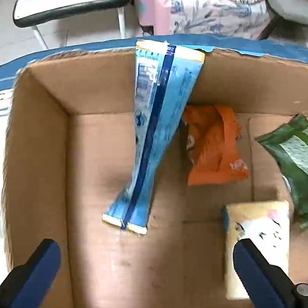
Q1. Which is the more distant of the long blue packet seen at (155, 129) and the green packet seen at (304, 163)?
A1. the green packet

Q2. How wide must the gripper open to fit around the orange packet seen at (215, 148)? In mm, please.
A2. ~45 millimetres

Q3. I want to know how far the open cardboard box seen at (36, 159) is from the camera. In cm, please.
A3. ~17.2 centimetres

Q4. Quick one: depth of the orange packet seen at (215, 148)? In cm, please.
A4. ~19.0 centimetres

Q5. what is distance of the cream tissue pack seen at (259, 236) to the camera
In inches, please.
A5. ~7.5 inches

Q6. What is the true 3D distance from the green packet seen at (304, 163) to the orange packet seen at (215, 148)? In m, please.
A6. ~0.102 metres

